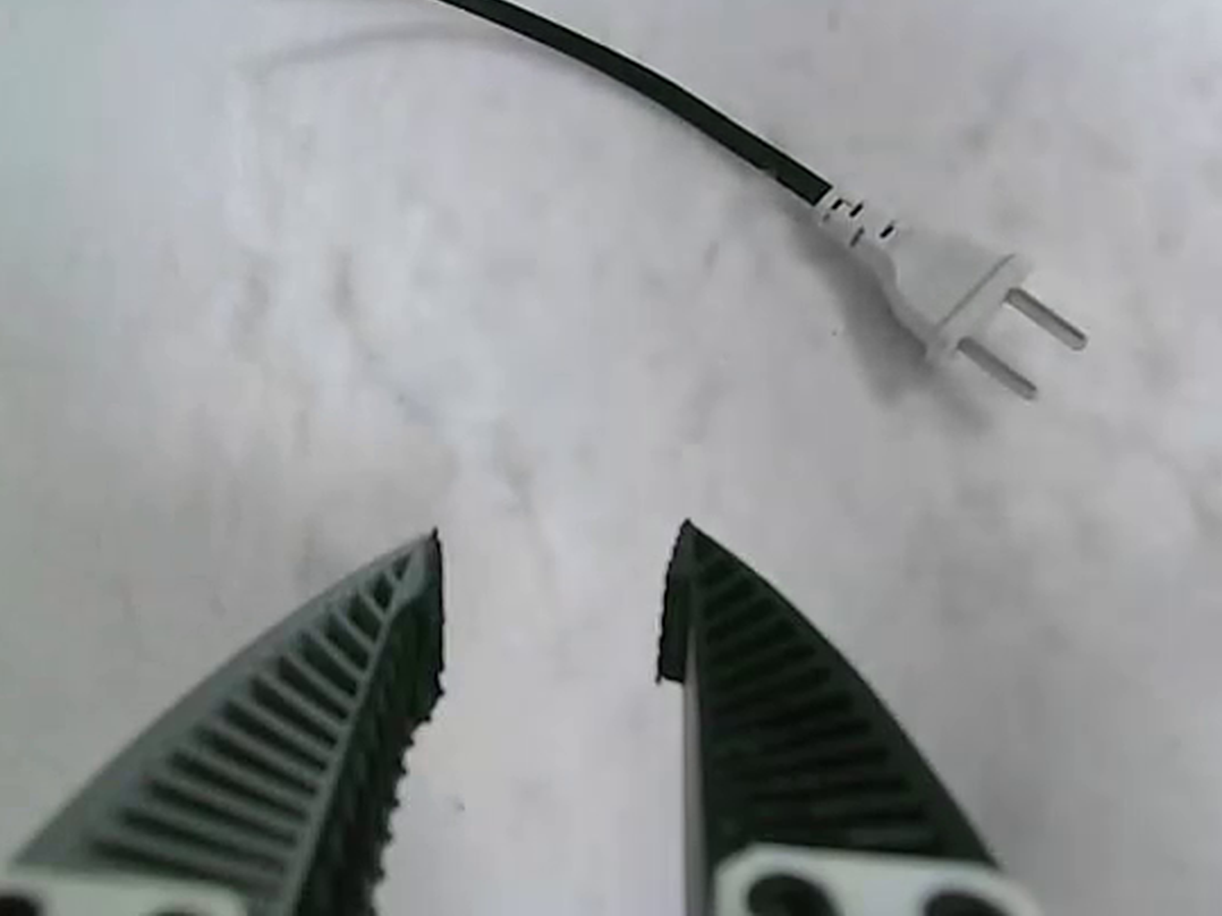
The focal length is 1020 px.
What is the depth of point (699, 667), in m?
0.10
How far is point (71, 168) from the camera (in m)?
0.23
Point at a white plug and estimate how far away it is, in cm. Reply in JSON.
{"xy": [946, 286], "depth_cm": 18.5}
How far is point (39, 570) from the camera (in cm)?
20.4
